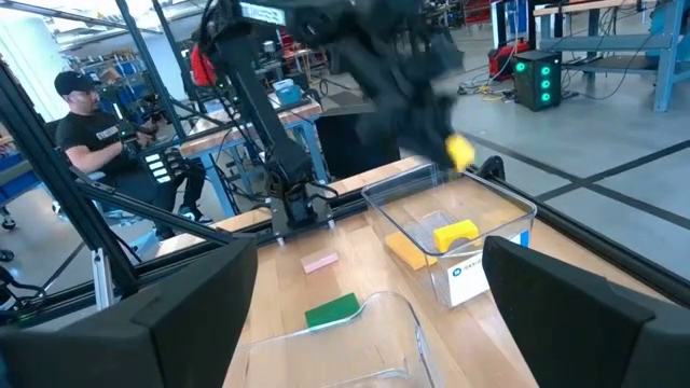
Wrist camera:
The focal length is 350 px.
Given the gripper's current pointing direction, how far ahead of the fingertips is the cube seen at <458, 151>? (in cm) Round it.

32 cm

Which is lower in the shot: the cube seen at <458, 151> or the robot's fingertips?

the robot's fingertips

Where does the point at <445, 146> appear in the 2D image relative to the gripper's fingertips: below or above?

above

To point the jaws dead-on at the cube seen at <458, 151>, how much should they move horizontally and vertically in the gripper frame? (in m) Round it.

0.13 m to the right; 0.05 m down

